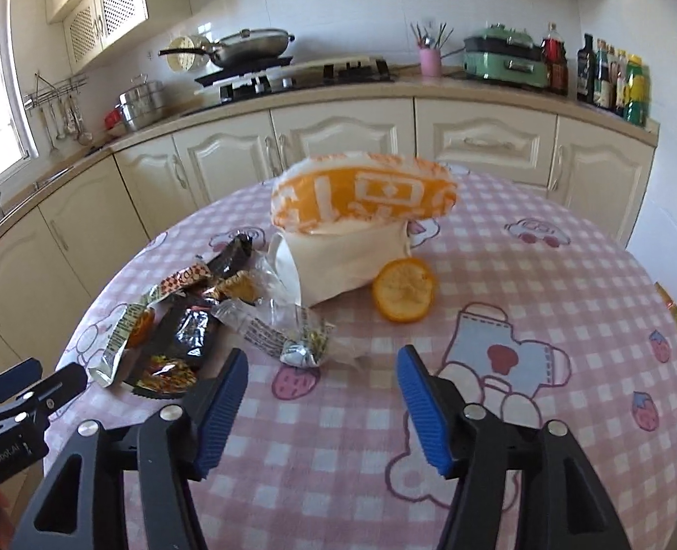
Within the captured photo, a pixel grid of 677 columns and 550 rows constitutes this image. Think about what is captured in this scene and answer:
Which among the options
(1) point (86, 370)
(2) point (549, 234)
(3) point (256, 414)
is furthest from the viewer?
(2) point (549, 234)

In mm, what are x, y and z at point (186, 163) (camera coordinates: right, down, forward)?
(-549, -408, 949)

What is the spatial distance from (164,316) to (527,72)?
0.998 meters

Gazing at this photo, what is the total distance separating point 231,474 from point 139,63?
80.33 inches

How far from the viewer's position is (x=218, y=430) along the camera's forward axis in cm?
7.8

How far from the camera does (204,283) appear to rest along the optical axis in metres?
0.230

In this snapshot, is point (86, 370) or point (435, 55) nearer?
point (86, 370)

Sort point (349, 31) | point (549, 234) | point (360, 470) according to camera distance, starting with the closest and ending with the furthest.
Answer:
1. point (360, 470)
2. point (549, 234)
3. point (349, 31)

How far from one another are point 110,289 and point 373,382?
0.285 m

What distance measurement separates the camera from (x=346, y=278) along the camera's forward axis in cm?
19.1

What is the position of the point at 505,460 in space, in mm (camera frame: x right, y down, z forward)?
(42, 45, 56)

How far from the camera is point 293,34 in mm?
1021

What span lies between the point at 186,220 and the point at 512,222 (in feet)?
1.244

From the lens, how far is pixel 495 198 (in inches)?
11.81

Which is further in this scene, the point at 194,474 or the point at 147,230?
the point at 147,230

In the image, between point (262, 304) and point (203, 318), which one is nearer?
point (203, 318)

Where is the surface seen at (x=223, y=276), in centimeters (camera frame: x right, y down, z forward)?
(-9.1, 0.1, 22.7)

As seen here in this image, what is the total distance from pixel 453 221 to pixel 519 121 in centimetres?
60.9

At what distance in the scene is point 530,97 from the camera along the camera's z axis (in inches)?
21.93

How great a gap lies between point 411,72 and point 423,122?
52.1 cm

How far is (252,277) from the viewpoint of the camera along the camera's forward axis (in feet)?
0.733

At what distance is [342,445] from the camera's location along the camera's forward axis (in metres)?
0.134

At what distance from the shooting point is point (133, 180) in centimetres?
105.5
